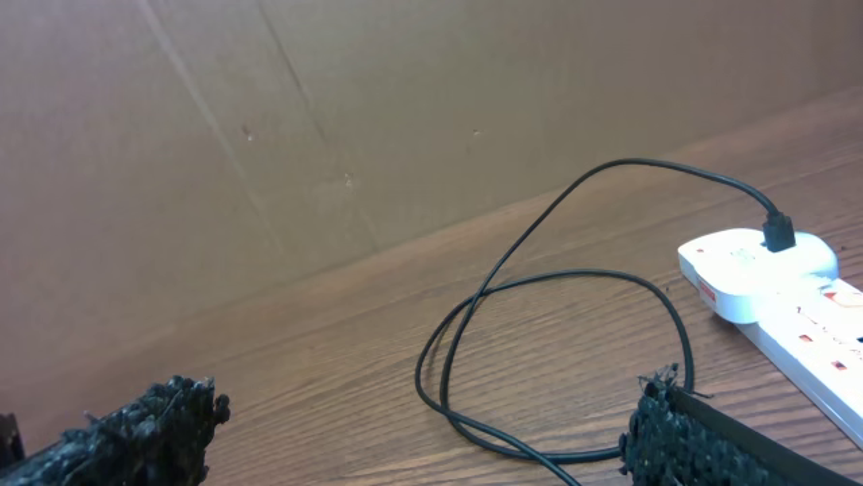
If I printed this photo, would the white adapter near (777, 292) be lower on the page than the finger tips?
no
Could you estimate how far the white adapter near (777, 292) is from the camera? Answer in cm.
about 25.5 cm
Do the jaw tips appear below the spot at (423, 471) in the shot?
no
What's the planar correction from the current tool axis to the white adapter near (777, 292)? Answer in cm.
20.5 cm right, 6.2 cm down
